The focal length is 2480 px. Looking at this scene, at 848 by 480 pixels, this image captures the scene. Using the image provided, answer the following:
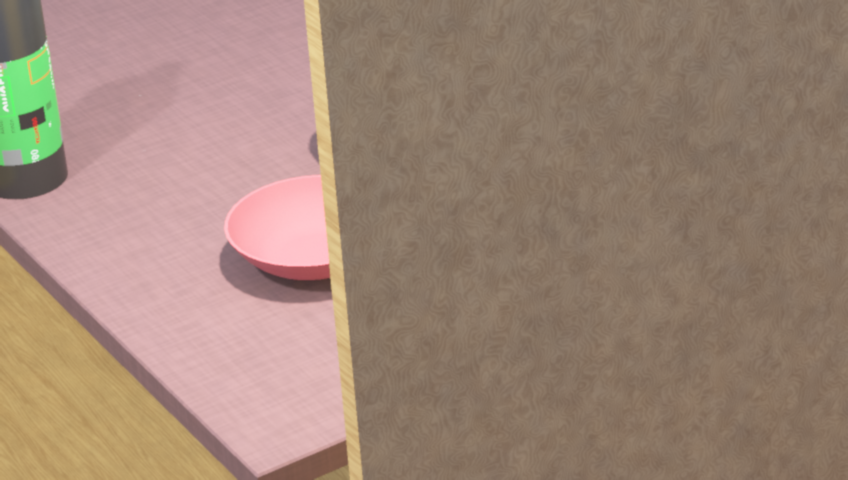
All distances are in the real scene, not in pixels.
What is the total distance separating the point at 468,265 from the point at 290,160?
0.732 m

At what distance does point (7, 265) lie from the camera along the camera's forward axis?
153.13 inches

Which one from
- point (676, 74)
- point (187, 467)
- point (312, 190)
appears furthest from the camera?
point (187, 467)

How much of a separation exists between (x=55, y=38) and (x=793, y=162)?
1106 mm

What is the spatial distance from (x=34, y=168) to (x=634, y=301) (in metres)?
0.787

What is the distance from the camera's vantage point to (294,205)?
2425 mm

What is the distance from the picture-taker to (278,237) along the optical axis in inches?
94.66

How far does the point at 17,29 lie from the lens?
7.933 ft

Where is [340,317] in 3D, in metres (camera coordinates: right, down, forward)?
(-0.061, 0.056, 1.806)

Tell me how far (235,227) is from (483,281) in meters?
0.568

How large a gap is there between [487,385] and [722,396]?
0.255 metres

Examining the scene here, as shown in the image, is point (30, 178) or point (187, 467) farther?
point (187, 467)

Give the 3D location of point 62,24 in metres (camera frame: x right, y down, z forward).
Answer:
(-0.414, -0.247, 2.846)

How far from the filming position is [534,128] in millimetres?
1818

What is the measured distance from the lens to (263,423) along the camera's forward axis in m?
2.153

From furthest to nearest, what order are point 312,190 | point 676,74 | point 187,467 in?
point 187,467
point 312,190
point 676,74

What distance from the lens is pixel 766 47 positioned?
6.287ft

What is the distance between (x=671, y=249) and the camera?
195.2cm

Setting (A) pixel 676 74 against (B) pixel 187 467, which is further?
(B) pixel 187 467

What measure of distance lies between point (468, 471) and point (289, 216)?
1.821ft

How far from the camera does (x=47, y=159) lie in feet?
8.207

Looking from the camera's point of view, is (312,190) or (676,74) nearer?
(676,74)

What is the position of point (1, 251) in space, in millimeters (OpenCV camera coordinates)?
(-668, 18, 3927)
